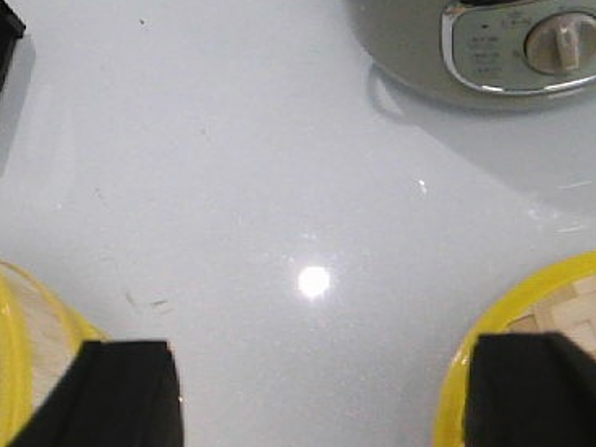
Input: Depth of pixel x=264, y=94 from the viewer (cm)?
Output: 57.8
Input: How far does the camera sit from pixel x=250, y=418 (cm)?
Output: 45.8
Input: Between pixel x=365, y=7 and pixel x=276, y=127, which is at greater depth?
Output: pixel x=276, y=127
Input: Distance, pixel x=276, y=127 to pixel x=365, y=7 (cm)?
Output: 12.3
Input: please estimate depth for pixel x=107, y=329
[cm]
Output: 51.4
Input: how far is it pixel x=107, y=329 to pixel x=264, y=94
[cm]
Output: 19.9
Input: need distance pixel x=250, y=418 to pixel x=245, y=255
[cm]
Output: 10.5
Input: Depth of pixel x=528, y=33 from the viewer (cm)?
Output: 41.2
